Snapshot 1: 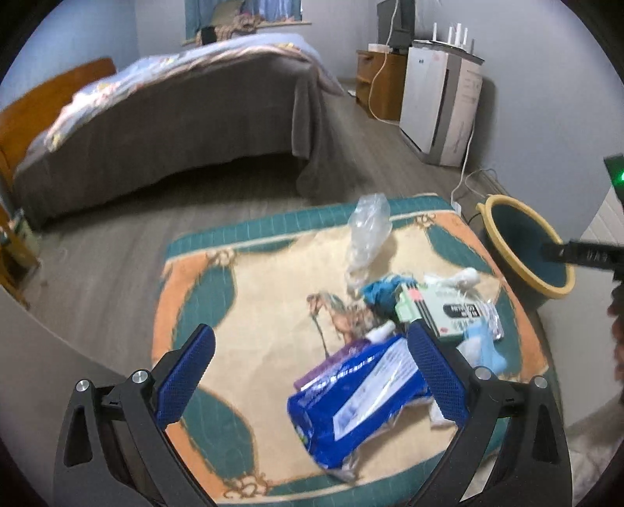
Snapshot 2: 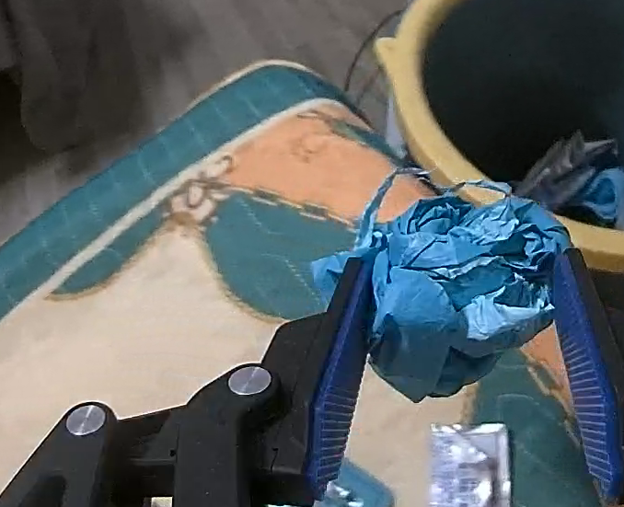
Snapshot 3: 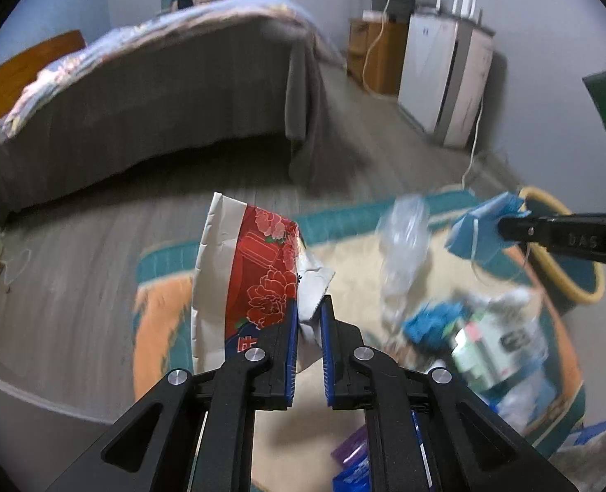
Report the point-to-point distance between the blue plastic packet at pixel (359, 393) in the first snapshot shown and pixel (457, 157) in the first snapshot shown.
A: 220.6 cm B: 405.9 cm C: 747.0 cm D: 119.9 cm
D
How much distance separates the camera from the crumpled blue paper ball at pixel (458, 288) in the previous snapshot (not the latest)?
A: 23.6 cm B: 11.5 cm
B
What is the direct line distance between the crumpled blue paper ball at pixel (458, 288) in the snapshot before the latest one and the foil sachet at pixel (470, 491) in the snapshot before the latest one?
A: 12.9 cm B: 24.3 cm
A
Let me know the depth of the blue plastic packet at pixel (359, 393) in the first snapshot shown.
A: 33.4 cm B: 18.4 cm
B
